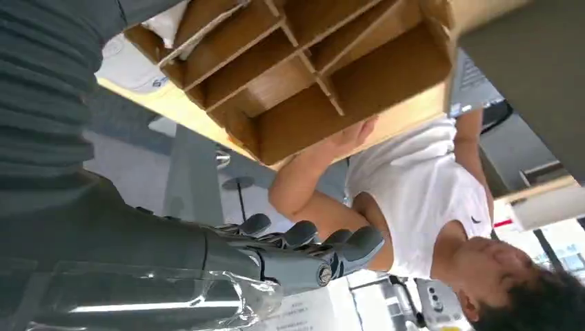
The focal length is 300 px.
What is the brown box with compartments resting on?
a light-coloured tabletop
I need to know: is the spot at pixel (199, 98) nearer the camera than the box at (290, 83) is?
yes
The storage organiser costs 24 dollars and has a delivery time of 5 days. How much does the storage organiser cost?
The storage organiser costs 24 dollars.
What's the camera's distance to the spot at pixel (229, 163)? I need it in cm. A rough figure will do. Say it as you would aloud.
two hundred thirty centimetres
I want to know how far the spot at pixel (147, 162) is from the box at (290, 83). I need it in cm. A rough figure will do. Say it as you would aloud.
one hundred ninety-three centimetres
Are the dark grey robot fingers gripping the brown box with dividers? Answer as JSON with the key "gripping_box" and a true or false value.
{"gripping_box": false}
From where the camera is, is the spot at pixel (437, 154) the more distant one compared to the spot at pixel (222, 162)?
no
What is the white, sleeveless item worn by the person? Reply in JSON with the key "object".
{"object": "tank top"}
